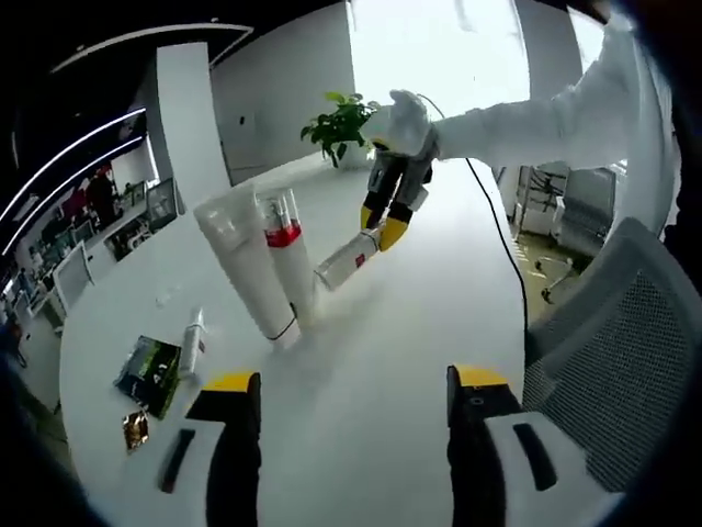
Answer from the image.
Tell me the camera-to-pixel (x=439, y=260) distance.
Around 14.2 inches.
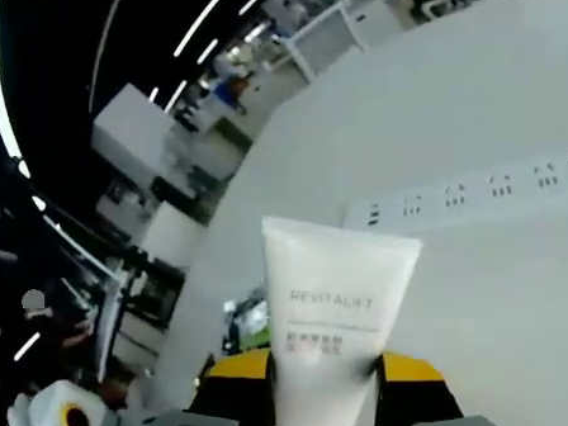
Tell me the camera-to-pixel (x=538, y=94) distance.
Around 6.4 inches.
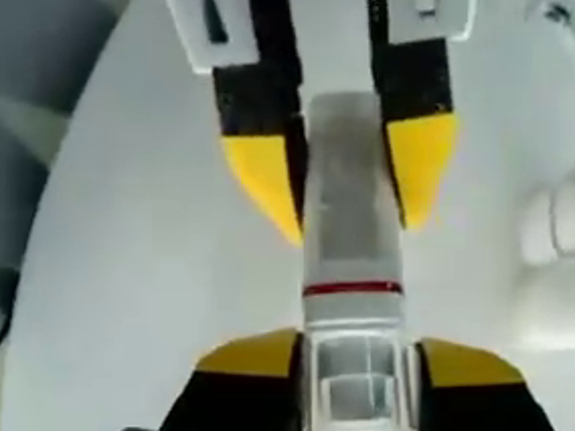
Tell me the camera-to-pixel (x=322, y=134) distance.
Around 5.7 inches.
